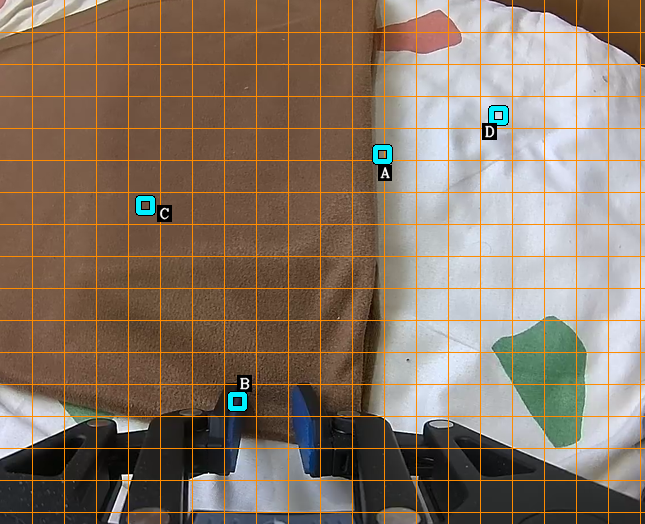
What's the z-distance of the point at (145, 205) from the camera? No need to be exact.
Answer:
Maybe 8 inches.
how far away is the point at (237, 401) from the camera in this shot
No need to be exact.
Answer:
Close to 4 inches.
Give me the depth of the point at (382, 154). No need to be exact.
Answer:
The point at (382, 154) sits about 9 inches away.
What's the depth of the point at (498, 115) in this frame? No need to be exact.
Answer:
The camera is 9 inches from the point at (498, 115).
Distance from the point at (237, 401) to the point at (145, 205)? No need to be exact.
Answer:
They're about 5 inches apart.
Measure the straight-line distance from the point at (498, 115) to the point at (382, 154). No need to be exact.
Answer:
3 inches or so.
